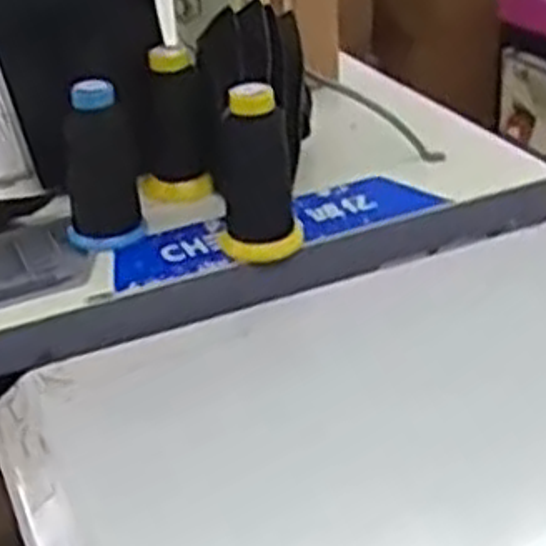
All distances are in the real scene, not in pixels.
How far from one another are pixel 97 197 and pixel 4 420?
0.723 feet

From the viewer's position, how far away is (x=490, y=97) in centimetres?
200.7

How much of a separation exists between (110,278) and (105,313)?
3.8cm

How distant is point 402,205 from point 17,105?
1.137 ft

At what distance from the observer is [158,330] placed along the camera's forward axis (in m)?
0.709

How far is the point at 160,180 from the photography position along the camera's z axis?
2.716 ft

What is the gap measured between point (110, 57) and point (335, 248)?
27.1 centimetres

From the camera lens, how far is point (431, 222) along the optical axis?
0.792m

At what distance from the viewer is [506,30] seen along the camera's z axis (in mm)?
1770

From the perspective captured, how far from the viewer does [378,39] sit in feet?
6.812

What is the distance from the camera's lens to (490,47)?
6.414 ft

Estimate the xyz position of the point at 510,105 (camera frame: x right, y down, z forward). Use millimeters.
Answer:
(417, -296, 1861)

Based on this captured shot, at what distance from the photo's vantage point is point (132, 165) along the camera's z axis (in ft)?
2.645

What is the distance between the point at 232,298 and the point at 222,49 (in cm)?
20.5

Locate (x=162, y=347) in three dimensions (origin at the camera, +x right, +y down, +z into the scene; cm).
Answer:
(-7.3, 4.8, 68.1)

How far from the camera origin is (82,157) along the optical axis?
0.775 metres

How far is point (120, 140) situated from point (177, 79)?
0.208 ft

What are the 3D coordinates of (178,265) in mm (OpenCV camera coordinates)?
(-68, -6, 752)
